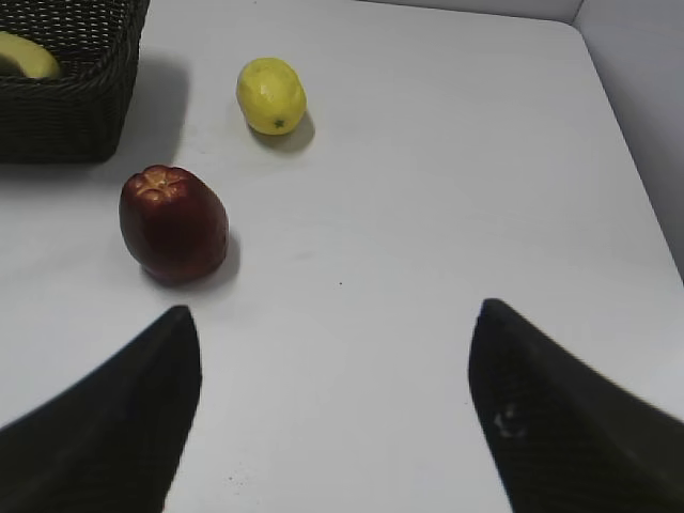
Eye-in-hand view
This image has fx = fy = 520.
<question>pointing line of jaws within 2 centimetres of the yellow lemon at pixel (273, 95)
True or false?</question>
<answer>False</answer>
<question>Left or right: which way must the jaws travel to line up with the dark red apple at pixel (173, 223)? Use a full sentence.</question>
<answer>In the photo, the dark red apple at pixel (173, 223) is found to the left of the gripper.</answer>
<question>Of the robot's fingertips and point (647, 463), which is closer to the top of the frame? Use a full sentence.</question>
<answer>The robot's fingertips are nearer the top of the frame than point (647, 463).</answer>
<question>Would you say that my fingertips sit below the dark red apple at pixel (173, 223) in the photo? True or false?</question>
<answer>True.</answer>
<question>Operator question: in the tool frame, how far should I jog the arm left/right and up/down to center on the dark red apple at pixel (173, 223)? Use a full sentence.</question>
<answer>The in-plane displacement from the gripper axis to the dark red apple at pixel (173, 223) amounts to 10 centimetres to the left and 6 centimetres down.</answer>
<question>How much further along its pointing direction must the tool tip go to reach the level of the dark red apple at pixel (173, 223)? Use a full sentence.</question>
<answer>Depth-wise, along the approach, the dark red apple at pixel (173, 223) lies in front of the fingers by 22 centimetres.</answer>
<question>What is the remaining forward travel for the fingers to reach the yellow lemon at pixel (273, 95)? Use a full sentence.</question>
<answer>The forward distance from the fingertips along the tool axis to the yellow lemon at pixel (273, 95) is 35 centimetres.</answer>
